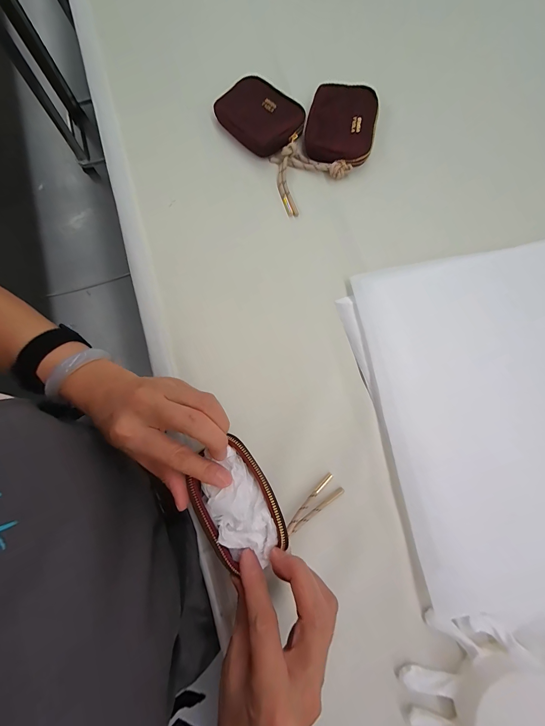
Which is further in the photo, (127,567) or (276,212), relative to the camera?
(276,212)

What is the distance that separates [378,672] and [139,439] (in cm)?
31.7

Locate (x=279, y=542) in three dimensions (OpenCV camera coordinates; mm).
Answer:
(6, 146, 236)

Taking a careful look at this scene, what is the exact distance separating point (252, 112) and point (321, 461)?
45.0cm

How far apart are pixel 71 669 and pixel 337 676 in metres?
0.266

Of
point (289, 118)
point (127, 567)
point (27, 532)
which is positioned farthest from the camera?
point (289, 118)

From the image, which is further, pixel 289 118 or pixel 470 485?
pixel 289 118

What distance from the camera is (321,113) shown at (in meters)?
0.376

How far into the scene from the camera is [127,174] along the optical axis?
0.402m

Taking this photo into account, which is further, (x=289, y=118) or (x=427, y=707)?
(x=289, y=118)

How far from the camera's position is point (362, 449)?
1.019 ft

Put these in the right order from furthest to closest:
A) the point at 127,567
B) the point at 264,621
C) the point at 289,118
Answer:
1. the point at 289,118
2. the point at 264,621
3. the point at 127,567

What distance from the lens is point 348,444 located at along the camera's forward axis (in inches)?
12.45

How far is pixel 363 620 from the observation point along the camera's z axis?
11.04 inches

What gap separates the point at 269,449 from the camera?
332 millimetres

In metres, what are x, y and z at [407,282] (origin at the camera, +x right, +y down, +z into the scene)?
(0.159, -0.095, 0.344)

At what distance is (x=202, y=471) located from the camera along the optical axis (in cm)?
22.9

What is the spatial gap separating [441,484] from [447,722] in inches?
7.90

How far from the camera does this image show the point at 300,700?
0.584 ft

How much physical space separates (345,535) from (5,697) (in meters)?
0.257

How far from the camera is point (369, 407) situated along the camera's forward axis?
32.1 centimetres

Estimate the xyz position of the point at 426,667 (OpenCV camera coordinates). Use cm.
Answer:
(14.4, 28.6, 27.4)
